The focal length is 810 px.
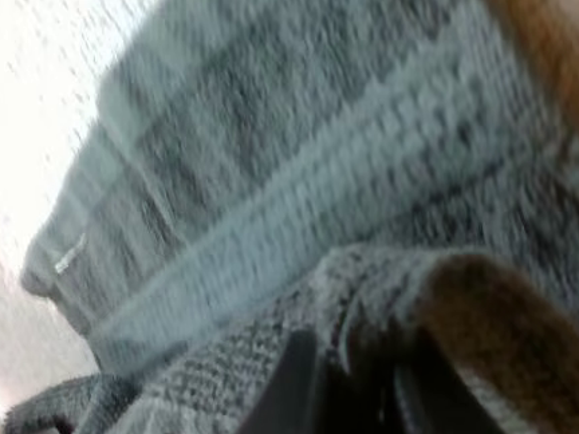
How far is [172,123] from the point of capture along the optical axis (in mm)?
228

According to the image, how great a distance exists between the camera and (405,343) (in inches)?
4.09

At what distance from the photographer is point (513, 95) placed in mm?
137

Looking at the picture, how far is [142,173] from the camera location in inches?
10.01

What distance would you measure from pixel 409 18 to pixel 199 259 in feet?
0.415

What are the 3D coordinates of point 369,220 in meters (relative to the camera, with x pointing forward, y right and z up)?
(0.182, 0.018, -0.001)

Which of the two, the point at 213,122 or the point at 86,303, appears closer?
the point at 213,122

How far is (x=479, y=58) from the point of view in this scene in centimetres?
13.9

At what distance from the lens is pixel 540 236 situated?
0.146m

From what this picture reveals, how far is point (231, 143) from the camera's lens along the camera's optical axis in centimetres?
21.2

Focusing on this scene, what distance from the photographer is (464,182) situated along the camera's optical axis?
156 millimetres

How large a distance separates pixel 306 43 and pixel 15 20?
134 mm

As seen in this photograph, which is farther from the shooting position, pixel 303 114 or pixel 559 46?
pixel 303 114

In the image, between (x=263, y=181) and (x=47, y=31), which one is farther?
(x=47, y=31)

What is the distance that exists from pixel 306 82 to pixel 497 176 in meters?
0.051

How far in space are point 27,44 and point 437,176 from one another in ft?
0.541

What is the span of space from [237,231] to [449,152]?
0.289 ft

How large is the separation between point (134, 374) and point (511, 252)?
0.214m

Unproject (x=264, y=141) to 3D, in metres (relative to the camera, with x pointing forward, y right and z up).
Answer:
(0.201, -0.006, 0.019)

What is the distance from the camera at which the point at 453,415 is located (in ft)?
0.283

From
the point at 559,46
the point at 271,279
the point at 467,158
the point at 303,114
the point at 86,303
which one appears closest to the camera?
the point at 559,46

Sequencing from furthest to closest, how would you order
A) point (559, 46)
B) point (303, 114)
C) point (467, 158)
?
point (303, 114), point (467, 158), point (559, 46)

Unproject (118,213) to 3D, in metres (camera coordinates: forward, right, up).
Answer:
(0.280, -0.058, 0.001)
